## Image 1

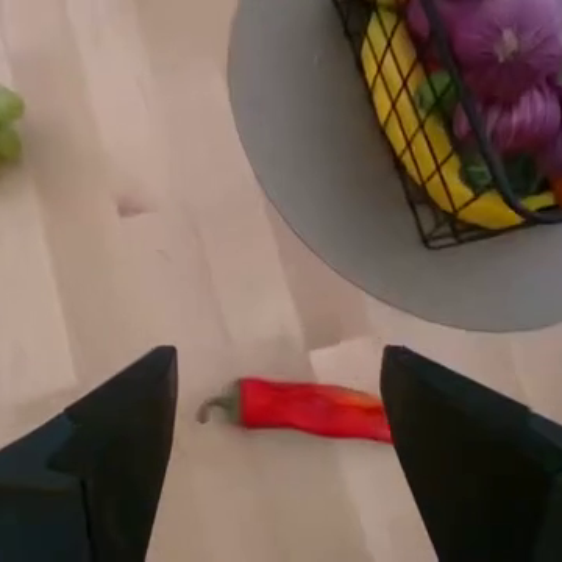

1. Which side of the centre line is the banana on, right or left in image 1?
Right
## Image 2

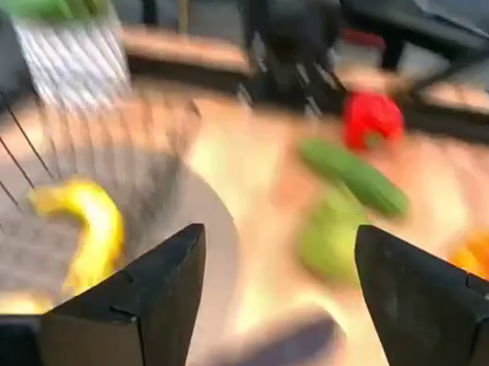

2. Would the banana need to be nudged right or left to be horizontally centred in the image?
Right
